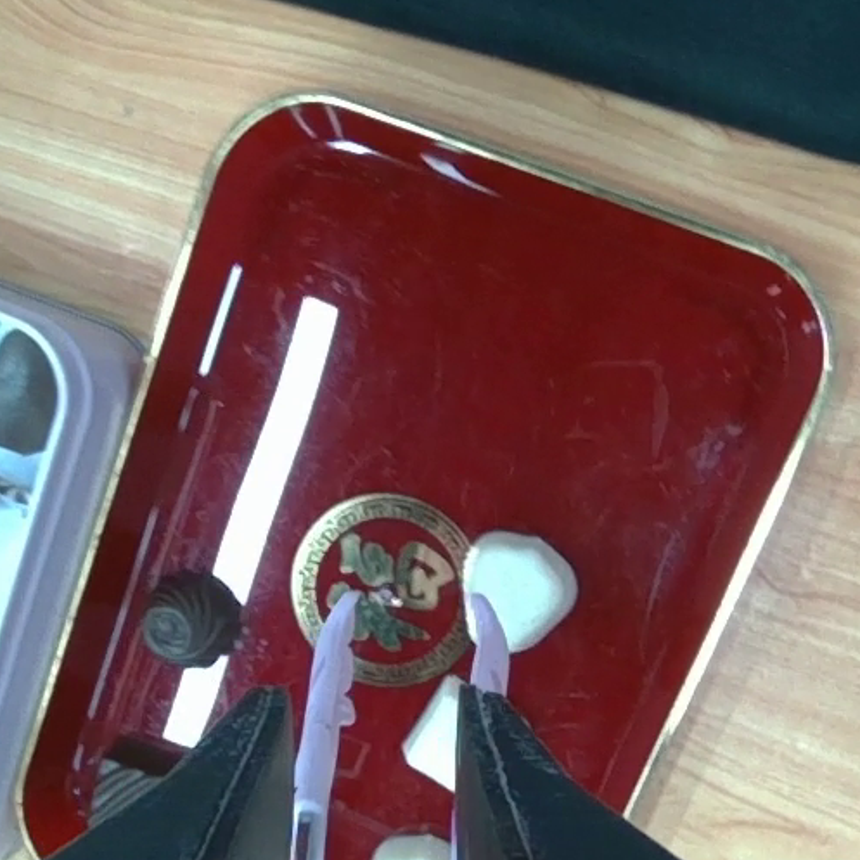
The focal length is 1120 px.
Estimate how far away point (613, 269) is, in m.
0.29
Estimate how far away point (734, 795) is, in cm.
31.0
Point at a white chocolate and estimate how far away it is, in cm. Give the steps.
Pixel: (521, 587)
Opposite edges: (477, 541), (558, 622)
Span in the image = √((558 − 477)² + (622 − 541)²) = 115 px
Real span ≈ 3.1 cm
Distance from the camera = focal length × real span / span in the image = 1120 × 3.1 / 115 = 30.2 cm
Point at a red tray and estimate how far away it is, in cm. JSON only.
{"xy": [679, 298], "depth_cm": 29.0}
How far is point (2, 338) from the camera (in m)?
0.33
